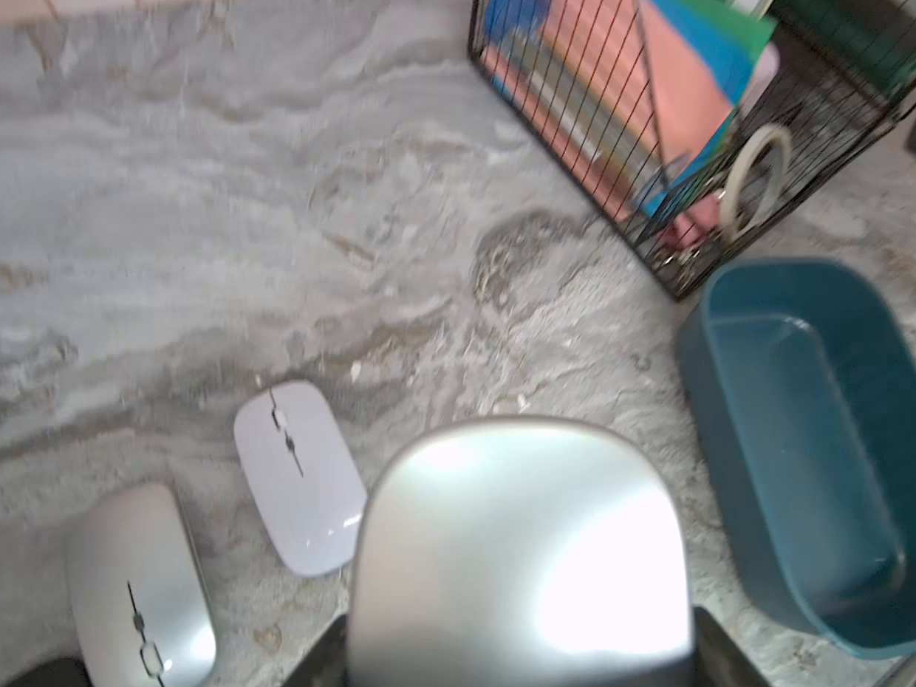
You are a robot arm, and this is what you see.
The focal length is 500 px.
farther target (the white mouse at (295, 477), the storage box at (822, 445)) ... the storage box
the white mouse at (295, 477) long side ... 11 cm
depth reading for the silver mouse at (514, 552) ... 7 cm
